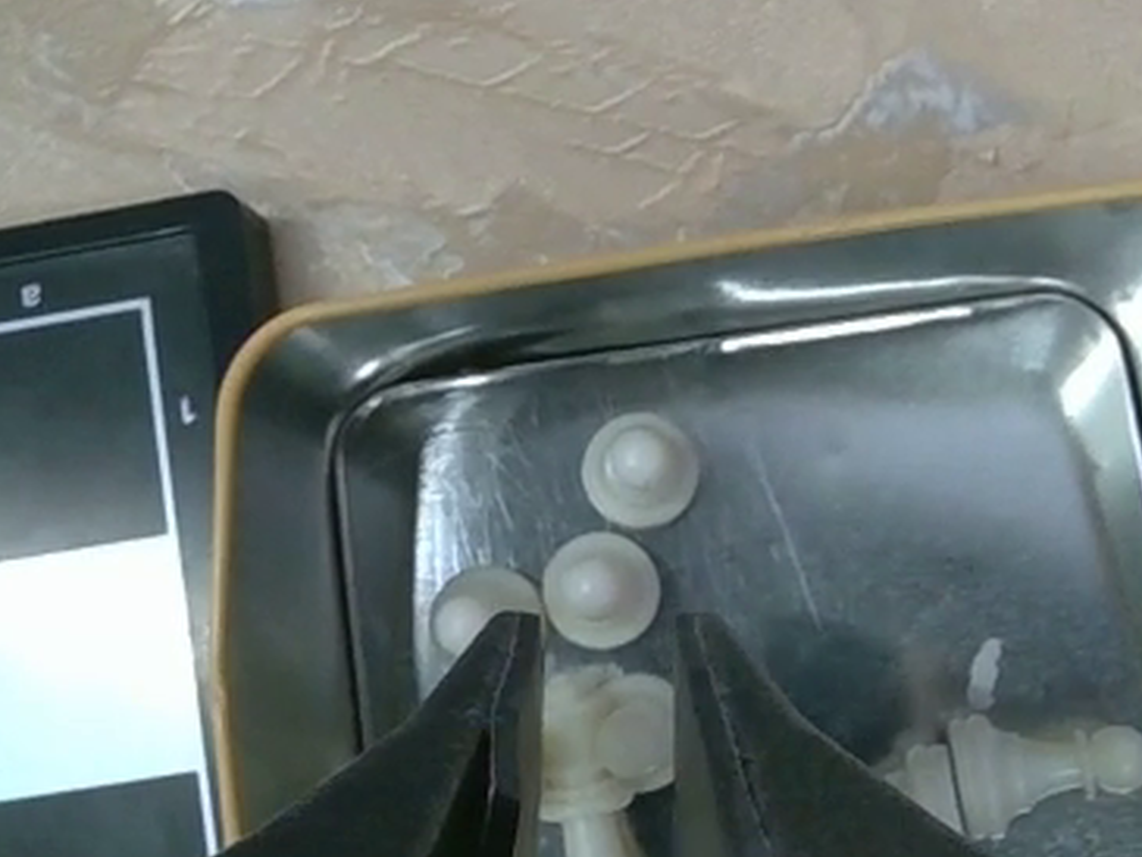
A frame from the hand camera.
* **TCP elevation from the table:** 43 mm
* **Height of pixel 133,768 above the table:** 16 mm
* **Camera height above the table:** 193 mm
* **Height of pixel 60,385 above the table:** 17 mm
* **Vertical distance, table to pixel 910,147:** 0 mm
